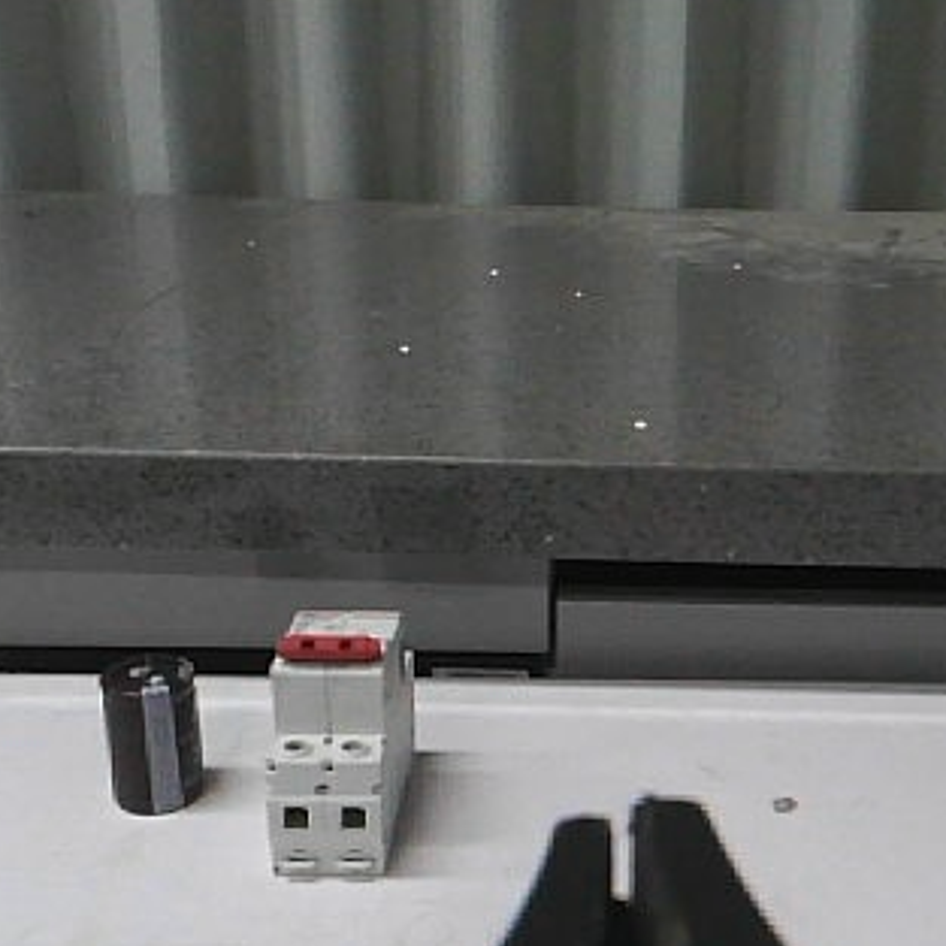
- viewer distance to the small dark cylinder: 0.487 metres.
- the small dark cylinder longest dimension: 0.052 metres.
